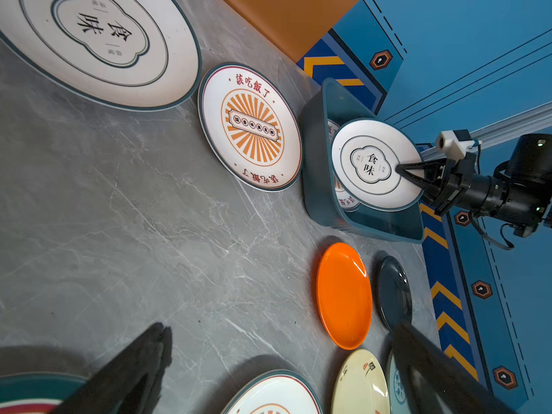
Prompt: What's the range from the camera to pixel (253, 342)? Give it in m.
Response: The camera is 0.269 metres from pixel (253, 342).

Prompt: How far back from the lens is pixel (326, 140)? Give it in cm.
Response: It's about 34.0 centimetres away.

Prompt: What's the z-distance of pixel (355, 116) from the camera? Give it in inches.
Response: 18.8 inches or so.

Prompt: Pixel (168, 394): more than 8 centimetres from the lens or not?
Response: yes

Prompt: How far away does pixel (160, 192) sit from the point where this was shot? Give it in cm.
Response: Pixel (160, 192) sits about 23.9 centimetres away.

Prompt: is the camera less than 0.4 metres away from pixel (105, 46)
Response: yes

